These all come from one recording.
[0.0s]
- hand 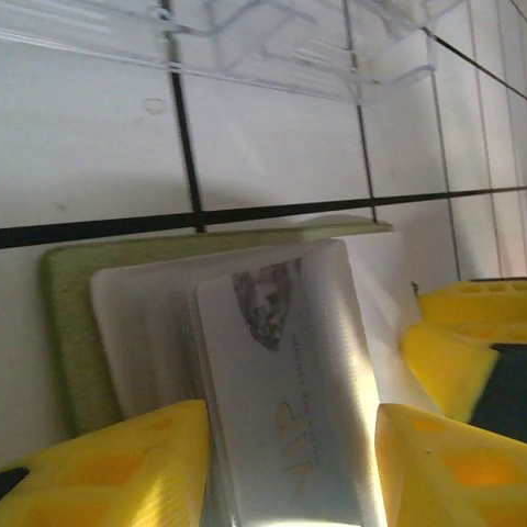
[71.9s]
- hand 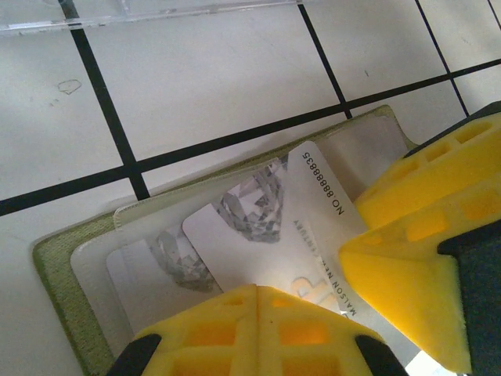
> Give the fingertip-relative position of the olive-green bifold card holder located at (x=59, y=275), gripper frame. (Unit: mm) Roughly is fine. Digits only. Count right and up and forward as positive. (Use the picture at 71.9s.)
[-51, +16, -7]
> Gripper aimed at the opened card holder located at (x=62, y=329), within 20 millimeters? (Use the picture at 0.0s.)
no
